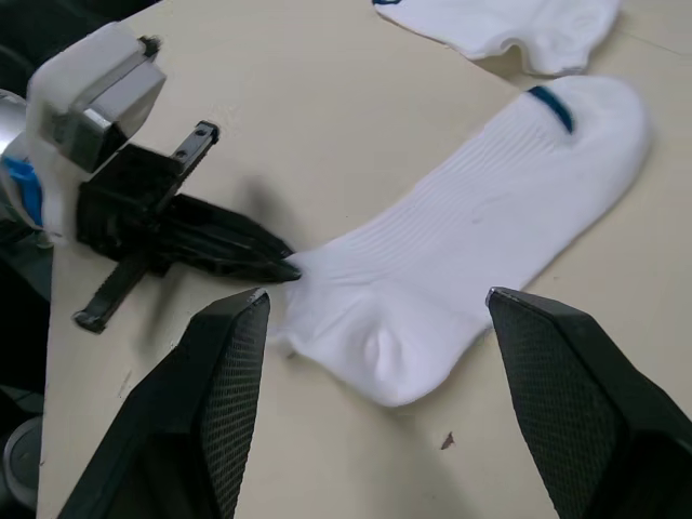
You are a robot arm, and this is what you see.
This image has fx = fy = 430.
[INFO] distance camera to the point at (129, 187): 191mm
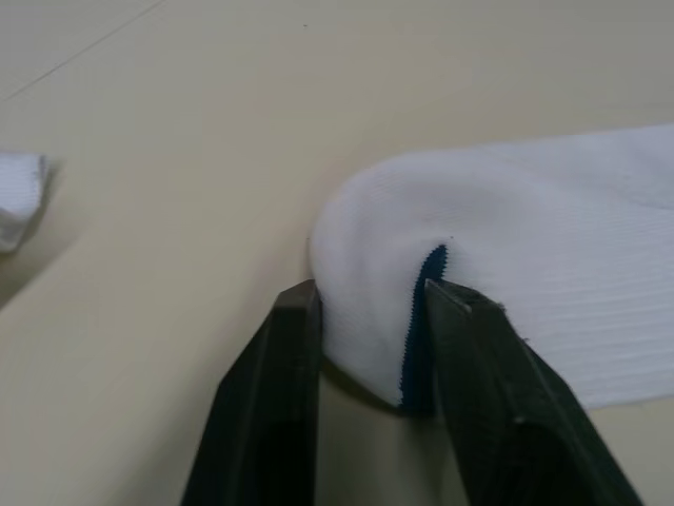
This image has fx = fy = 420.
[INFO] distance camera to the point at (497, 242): 107mm
